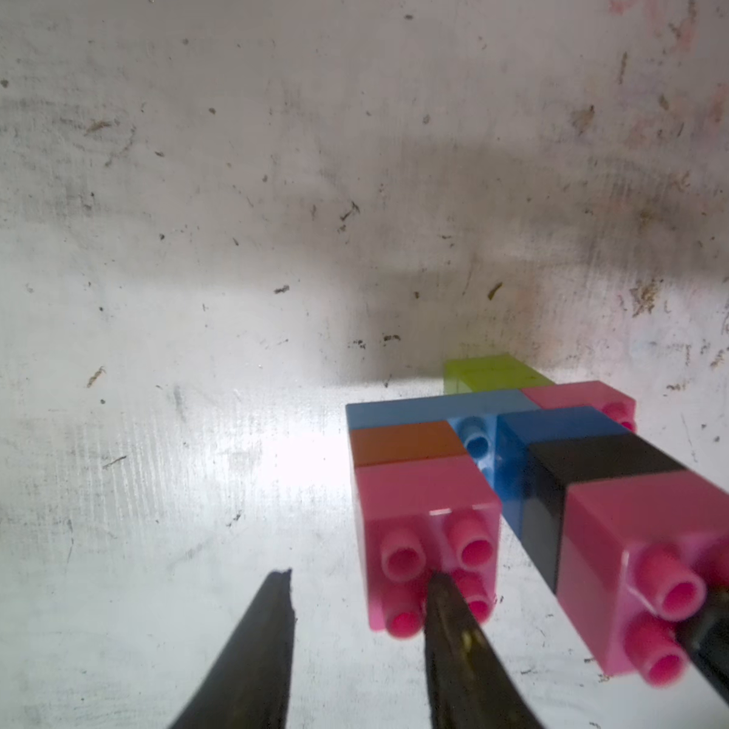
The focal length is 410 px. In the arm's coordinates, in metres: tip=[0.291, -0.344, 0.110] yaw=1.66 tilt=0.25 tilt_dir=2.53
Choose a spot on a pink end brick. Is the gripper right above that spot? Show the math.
Pink end brick: pixel (426, 505)
Where the gripper would land: (358, 594)
Offset right in the image ≈ 0.016 m
Offset up in the image ≈ 0.022 m
Image right, in the arm's axes = (cos(yaw), sin(yaw)) = (cos(1.66), sin(1.66)) = (-0.089, 0.996)
Image up, in the arm's axes = (-sin(yaw), cos(yaw)) = (-0.996, -0.089)
Move = offset right · image right + offset up · image up = 0.016 · (-0.089, 0.996) + 0.022 · (-0.996, -0.089) = (-0.023, 0.014) m
Goal = tip + move = (0.291, -0.344) + (-0.023, 0.014) = (0.268, -0.330) m
Distance to move = √((-0.023)² + 0.014²) = 0.027 m
Lined up (within 0.02 m)? 0.027 ≥ 0.02, so no
